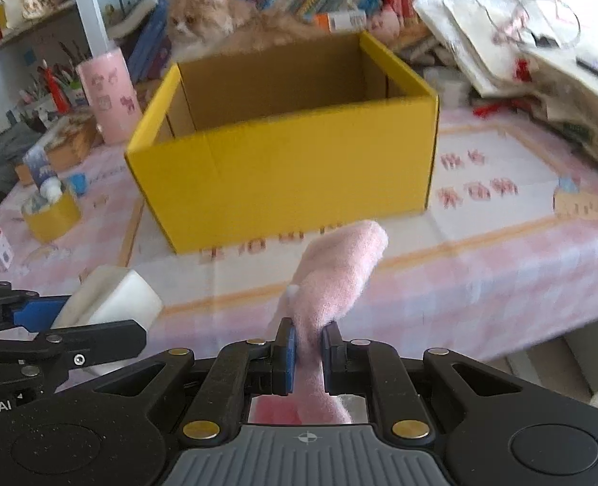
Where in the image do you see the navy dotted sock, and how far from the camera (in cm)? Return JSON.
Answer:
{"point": null, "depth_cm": null}
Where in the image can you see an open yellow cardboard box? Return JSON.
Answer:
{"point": [288, 172]}
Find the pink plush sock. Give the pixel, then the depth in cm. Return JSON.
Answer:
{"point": [341, 265], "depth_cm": 14.1}
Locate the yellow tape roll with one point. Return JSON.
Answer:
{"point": [52, 214]}
